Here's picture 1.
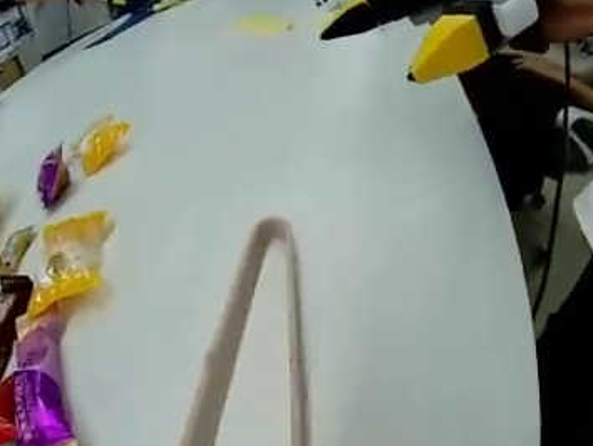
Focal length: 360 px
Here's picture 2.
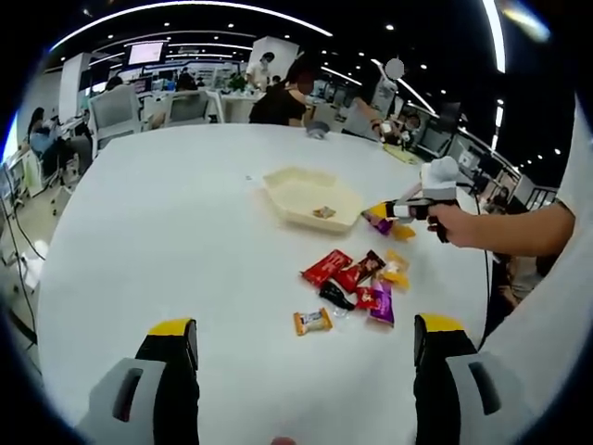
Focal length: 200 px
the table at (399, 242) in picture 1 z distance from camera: 18 cm.
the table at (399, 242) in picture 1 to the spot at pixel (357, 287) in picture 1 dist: 4 cm.
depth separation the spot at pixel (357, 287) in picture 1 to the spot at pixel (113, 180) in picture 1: 9 cm.
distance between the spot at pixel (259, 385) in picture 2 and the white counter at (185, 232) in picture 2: 23 cm.
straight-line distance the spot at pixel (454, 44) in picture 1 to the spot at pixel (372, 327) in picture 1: 14 cm.
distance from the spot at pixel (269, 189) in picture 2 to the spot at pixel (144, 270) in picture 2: 26 cm.
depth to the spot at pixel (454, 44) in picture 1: 15 cm.
